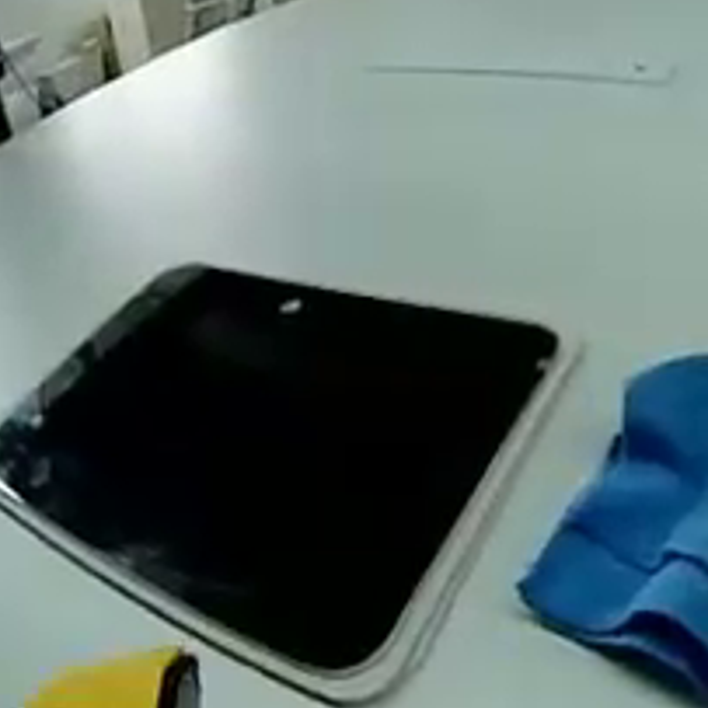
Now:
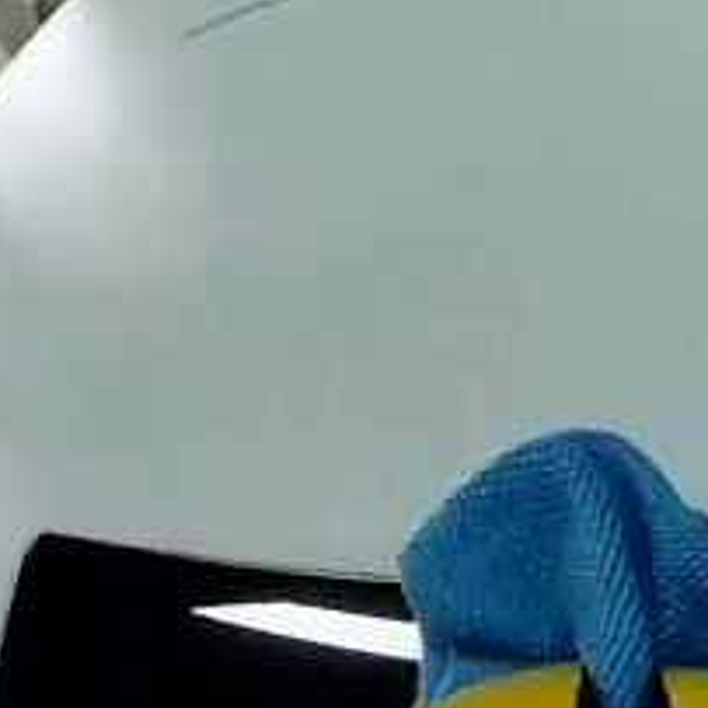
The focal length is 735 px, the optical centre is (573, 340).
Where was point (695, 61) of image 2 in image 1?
[655, 161]
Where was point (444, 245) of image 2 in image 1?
[481, 202]
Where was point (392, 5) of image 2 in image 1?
[499, 95]
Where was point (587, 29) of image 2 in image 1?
[606, 136]
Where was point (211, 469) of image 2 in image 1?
[309, 257]
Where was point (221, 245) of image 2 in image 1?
[350, 177]
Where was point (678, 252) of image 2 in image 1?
[597, 228]
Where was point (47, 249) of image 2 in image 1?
[218, 152]
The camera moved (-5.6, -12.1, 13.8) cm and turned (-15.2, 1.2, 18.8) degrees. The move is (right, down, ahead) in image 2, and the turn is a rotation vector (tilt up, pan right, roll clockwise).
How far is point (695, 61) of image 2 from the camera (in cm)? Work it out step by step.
Same point in image 1: (655, 161)
Lens distortion: too large to triangulate
Depth by eye ≈ 23.7 cm
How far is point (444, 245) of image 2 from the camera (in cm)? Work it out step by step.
Same point in image 1: (481, 202)
Lens distortion: small
Corrected for the turn = (481, 202) rotated by (15.2, -1.2, -18.8) degrees = (380, 32)
Disparity in y = 32 − 245 = -213 px
Pixels from centre = 32 − 340 = -308 px
Depth = (focal length × move down − pixels from centre × move ahead) / disparity = (735 × (-12.1) − (-308) × 13.8) / (-213) = (-8893.5 − (-4250.4)) / (-213) = -4643.1 / (-213) = 21.8 cm
